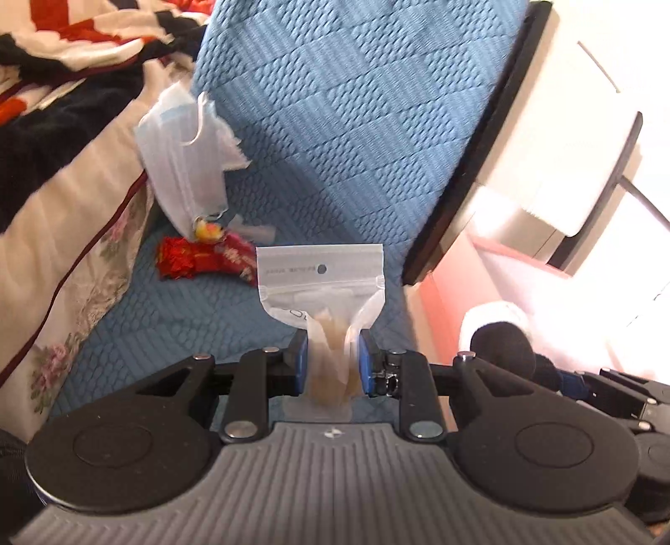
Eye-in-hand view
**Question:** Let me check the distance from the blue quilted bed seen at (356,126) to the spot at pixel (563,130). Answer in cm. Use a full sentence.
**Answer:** A string stretched from the blue quilted bed seen at (356,126) to the spot at pixel (563,130) would measure 32.0cm.

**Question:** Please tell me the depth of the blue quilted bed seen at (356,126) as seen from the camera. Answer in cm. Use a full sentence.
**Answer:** The camera is separated from the blue quilted bed seen at (356,126) by 35.2cm.

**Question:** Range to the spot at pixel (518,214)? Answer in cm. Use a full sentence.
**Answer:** From where the picture was taken, the spot at pixel (518,214) is about 83.8cm away.

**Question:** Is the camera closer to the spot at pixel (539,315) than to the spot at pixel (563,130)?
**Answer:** no

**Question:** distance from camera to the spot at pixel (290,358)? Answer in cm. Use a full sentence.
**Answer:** The depth of the spot at pixel (290,358) is 10.1cm.

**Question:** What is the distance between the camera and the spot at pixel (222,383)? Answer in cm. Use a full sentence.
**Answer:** By my estimate, the spot at pixel (222,383) is 8.8cm from the camera.

